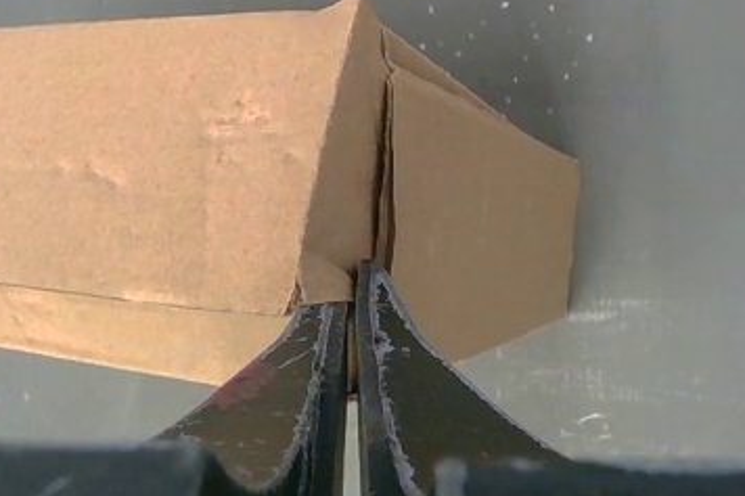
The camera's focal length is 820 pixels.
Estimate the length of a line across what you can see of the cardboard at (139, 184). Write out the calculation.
Physical span ~ 7.2 cm
Edge pixels: (126, 21), (154, 371)
Apparent span = sqrt((154 - 126)**2 + (371 - 21)**2) = 351 px
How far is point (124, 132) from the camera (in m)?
0.152
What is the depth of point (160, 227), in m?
0.139
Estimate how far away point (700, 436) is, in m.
0.294
